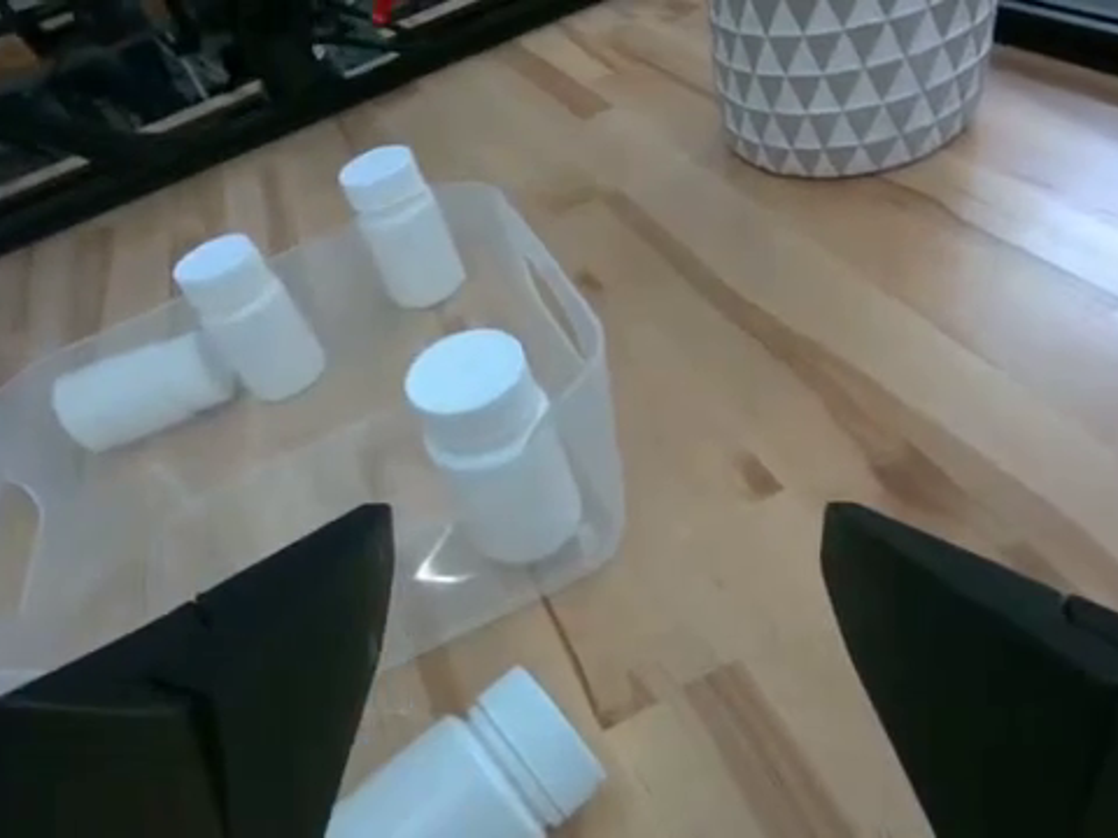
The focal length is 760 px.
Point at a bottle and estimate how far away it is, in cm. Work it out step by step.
Location: (401, 219)
Opposite edges: (370, 153), (436, 302)
Span in the image = sqrt((436 - 370)**2 + (302 - 153)**2) = 163 px
True span ~ 7.6 cm
Distance = focal length * true span / span in the image = 760 * 7.6 / 163 = 35.4 cm
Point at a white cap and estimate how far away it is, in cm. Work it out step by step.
Location: (380, 178)
Opposite edges: (346, 192), (415, 163)
Span in the image = sqrt((415 - 346)**2 + (192 - 163)**2) = 75 px
True span ~ 3.4 cm
Distance = focal length * true span / span in the image = 760 * 3.4 / 75 = 34.5 cm
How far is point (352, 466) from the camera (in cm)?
31.4
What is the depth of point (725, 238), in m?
0.361
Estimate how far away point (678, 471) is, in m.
0.269
